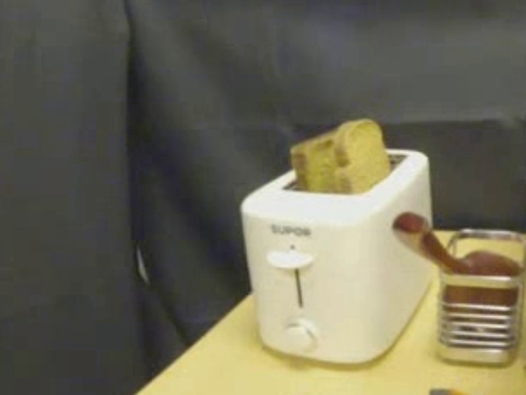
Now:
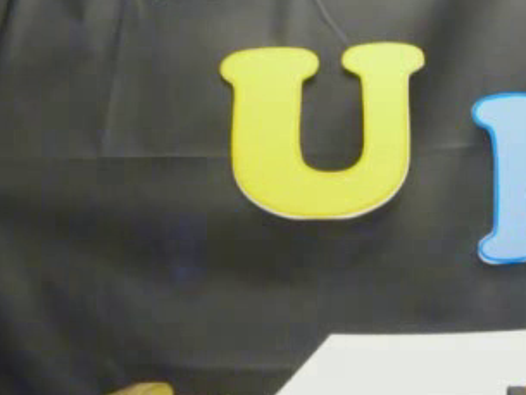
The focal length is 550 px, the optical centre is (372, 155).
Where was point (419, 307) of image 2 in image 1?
out of view
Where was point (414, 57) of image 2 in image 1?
out of view
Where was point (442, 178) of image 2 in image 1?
out of view
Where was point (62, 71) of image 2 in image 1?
out of view
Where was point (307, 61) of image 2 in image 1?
out of view
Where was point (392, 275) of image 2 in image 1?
out of view
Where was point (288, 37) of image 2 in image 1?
out of view
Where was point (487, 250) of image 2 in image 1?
out of view
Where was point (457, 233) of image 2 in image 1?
out of view
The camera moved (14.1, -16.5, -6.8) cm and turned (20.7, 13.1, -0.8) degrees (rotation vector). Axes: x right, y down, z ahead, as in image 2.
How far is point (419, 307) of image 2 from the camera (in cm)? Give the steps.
Same point in image 1: out of view, so can't triangulate
Estimated depth ≈ 87.8 cm
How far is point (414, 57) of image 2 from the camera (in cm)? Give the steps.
Same point in image 1: out of view, so can't triangulate
Estimated depth ≈ 96.6 cm
